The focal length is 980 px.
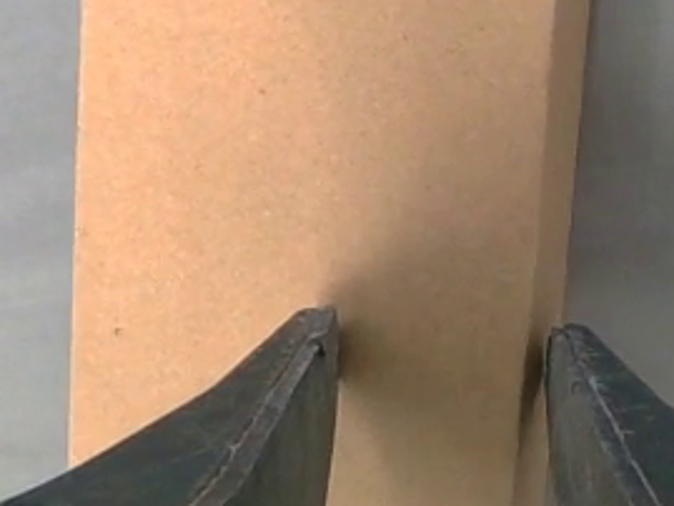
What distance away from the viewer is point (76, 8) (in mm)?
200

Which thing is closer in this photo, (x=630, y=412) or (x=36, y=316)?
(x=630, y=412)

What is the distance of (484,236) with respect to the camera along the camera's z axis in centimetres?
13.7

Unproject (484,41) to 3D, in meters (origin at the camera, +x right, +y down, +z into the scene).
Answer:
(0.020, -0.029, 0.133)

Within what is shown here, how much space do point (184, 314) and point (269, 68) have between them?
0.04 m

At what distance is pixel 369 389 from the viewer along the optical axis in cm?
14.8

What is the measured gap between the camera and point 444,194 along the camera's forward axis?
139mm

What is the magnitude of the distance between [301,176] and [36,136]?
8.3 cm

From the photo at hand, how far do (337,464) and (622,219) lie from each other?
5.9cm

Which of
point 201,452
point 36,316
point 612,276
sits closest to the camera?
point 201,452

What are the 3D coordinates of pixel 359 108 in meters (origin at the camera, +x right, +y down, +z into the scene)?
(0.003, -0.021, 0.142)

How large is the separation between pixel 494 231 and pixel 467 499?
40 millimetres

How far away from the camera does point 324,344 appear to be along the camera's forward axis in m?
0.14

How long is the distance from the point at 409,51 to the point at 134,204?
0.05 m

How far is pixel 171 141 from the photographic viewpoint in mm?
157

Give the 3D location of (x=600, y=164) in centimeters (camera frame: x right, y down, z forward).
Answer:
(4.2, -1.4, 15.2)

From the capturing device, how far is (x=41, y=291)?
8.32 inches

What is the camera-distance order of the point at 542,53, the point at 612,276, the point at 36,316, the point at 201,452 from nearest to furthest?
the point at 201,452 < the point at 542,53 < the point at 612,276 < the point at 36,316

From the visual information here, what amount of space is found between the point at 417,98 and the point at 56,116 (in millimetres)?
95

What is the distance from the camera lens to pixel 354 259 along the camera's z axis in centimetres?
14.6

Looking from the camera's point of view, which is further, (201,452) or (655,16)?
(655,16)

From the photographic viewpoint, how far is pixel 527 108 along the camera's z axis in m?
0.13
